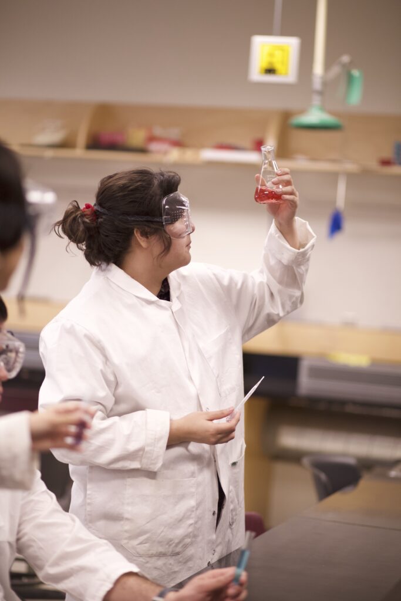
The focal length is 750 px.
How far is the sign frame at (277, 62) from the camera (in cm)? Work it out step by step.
Edge pixels: (248, 60), (299, 60)
Physical span ≈ 25.3 cm
Span in pixels = 299 − 248 = 51 px
Depth = focal length × physical span ÷ span in pixels = 750 × 25.3 ÷ 51 = 372.1 cm
